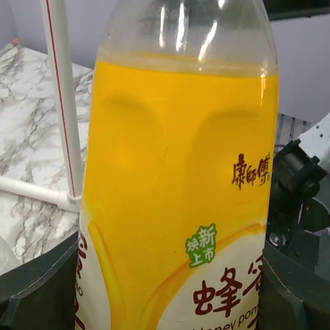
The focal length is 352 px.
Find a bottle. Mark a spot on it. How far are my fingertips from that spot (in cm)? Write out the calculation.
Where the fingertips would meet: pixel (166, 232), depth: about 14.9 cm
Bottle: pixel (180, 238), depth: about 8.1 cm
Ahead = object depth - fingertip depth = 8.1 - 14.9 = -6.8 cm
Right of the fingertips: about 0.6 cm
Down from the fingertips: about -0.7 cm
Total distance = sqrt(ahead^2 + right^2 + down^2) = sqrt((-6.8)^2 + 0.6^2 + (-0.7)^2) = 6.9 cm
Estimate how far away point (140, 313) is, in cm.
8.7
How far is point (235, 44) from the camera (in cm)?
7.8
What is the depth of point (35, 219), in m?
0.60
